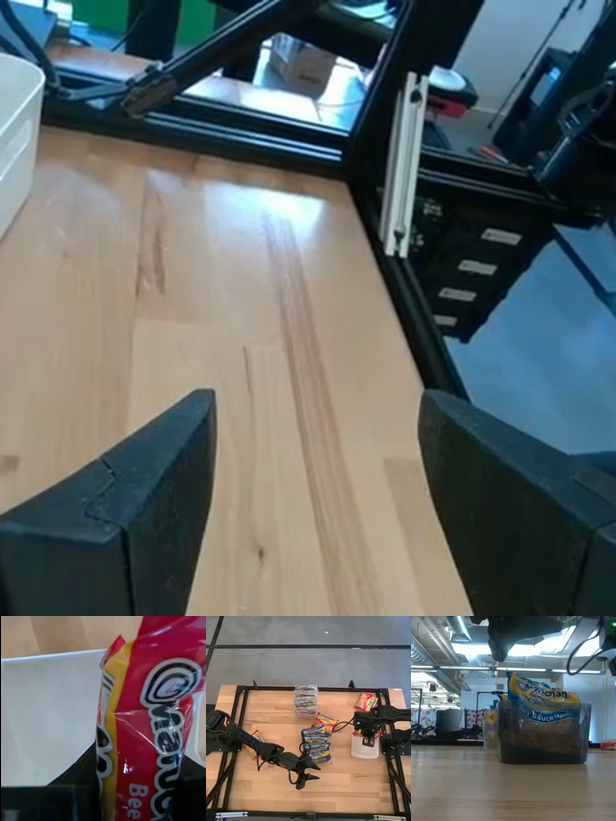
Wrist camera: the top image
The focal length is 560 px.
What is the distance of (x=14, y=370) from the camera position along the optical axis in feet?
0.904

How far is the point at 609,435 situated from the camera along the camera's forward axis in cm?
175.5

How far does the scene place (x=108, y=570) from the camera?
0.052 m

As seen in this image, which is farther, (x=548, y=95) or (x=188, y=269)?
(x=548, y=95)

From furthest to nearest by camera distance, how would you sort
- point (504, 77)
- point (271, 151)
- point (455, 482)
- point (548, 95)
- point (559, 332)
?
1. point (504, 77)
2. point (548, 95)
3. point (559, 332)
4. point (271, 151)
5. point (455, 482)

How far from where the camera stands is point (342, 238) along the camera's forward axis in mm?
470

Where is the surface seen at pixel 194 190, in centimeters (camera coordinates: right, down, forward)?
(-9.3, -9.5, 44.6)

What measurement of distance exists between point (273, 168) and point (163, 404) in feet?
0.953

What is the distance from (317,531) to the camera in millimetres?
272

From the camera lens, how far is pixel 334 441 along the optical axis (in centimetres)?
31.5

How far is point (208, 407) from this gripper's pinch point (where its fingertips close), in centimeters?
2.5

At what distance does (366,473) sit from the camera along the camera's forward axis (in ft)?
1.007

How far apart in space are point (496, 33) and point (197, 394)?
3.523 meters

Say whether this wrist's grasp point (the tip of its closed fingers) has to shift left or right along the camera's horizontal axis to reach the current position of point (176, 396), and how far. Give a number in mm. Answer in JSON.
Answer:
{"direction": "left", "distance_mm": 74}

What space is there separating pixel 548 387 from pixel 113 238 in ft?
5.647

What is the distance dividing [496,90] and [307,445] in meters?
3.501

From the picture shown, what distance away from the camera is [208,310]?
0.355 metres

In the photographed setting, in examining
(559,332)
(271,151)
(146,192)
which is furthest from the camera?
(559,332)

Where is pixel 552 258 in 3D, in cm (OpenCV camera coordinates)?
(104.8, -21.0, 248.1)

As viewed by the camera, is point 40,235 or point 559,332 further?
point 559,332

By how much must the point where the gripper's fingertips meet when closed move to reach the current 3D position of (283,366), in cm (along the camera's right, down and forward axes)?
(-1.7, 1.6, 23.3)

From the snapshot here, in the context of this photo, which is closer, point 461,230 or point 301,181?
point 301,181

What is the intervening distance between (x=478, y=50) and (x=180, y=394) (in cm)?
335.7

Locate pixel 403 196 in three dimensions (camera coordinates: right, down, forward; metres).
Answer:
(0.079, -0.095, 0.477)

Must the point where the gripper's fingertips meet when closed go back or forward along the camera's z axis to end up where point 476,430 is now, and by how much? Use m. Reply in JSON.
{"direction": "back", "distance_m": 0.023}

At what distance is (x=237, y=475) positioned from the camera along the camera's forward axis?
0.278 m

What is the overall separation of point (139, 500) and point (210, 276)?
1.061ft
